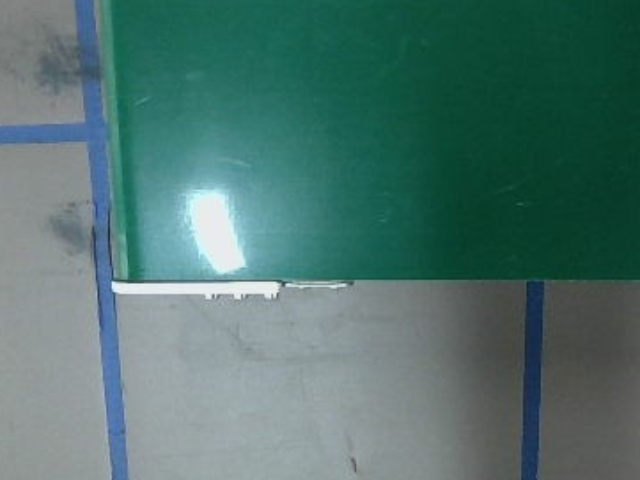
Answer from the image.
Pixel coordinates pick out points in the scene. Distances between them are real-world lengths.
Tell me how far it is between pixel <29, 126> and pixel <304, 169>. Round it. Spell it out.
Seventeen centimetres

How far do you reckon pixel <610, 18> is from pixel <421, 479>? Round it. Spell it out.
Twenty-seven centimetres

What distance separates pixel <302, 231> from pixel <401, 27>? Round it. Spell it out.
Ten centimetres

